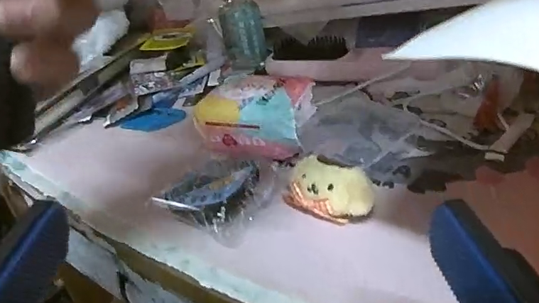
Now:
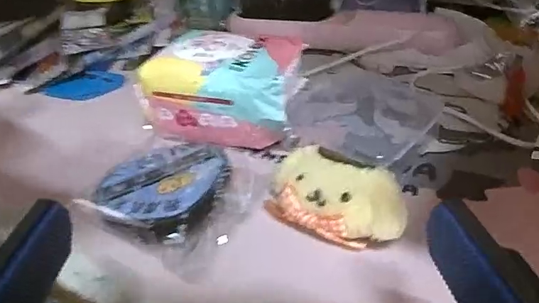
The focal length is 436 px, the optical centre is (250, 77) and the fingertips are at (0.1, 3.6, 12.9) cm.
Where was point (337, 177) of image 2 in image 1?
[327, 174]
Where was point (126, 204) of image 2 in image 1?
[187, 197]
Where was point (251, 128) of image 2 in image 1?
[275, 145]
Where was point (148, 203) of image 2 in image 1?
[201, 196]
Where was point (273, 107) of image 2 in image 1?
[288, 129]
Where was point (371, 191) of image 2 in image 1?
[348, 182]
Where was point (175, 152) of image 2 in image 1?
[221, 163]
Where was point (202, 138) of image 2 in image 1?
[240, 153]
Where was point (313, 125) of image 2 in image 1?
[322, 142]
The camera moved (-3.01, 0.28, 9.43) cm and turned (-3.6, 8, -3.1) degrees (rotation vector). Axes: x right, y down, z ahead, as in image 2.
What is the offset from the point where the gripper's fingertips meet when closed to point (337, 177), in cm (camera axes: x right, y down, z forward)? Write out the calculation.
Match in image 1: (327, 174)
Lens distortion: small
Without the rotation = (327, 174) rotated by (3.6, -8, 3.1) degrees = (260, 147)
Parallax in x = 260 − 337 = -77 px
Pixels from centre = 260 − 250 = 10 px
Depth = (focal length × move right − pixels from centre × move ahead) ÷ parallax = (436 × (-3.01) − 10 × 9.43) ÷ (-77) = (-1312.36 − 94.3) ÷ (-77) = -1406.66 ÷ (-77) = 18.3 cm
Right of the camera = (x − centre x) × depth ÷ focal length = (337 − 250) × 18.3 ÷ 436 = 3.7 cm
Down from the camera = (y − centre y) × depth ÷ focal length = (177 − 77) × 18.3 ÷ 436 = 4.2 cm
Offset = (right, down, depth) − fingertips = (3.7, 4.2, 18.3) − (0.1, 3.6, 12.9) = (3.6, 0.6, 5.4) cm
Between the fingers? no
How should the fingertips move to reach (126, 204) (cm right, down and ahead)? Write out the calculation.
Match in image 1: (187, 197)
Lens distortion: small
Without the rotation = (187, 197) rotated by (3.6, -8, 3.1) degrees = (119, 166)
Parallax in y = 166 − 204 = -38 px
Pixels from centre = 166 − 77 = 89 px
Depth = (focal length × move down − pixels from centre × move ahead) ÷ parallax = (436 × 0.28 − 89 × 9.43) ÷ (-38) = (122.08 − 839.27) ÷ (-38) = -717.19 ÷ (-38) = 18.9 cm
Right of the camera ≈ -5.7 cm
Down from the camera ≈ 5.9 cm
Offset = (right, down, depth) − fingertips = (-5.7, 5.9, 18.9) − (0.1, 3.6, 12.9) = (-5.8, 2.3, 6.0) cm
Between the fingers? no
